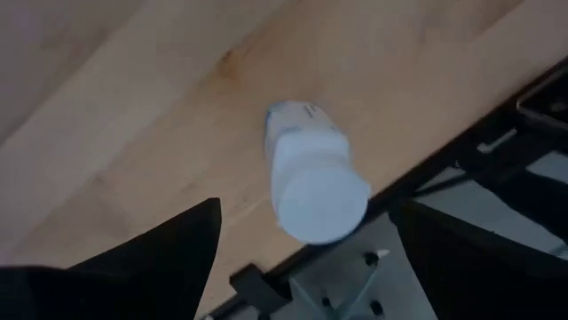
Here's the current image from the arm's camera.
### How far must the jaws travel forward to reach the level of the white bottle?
12 millimeters.

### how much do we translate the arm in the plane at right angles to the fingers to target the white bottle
4 millimeters right, 4 millimeters up.

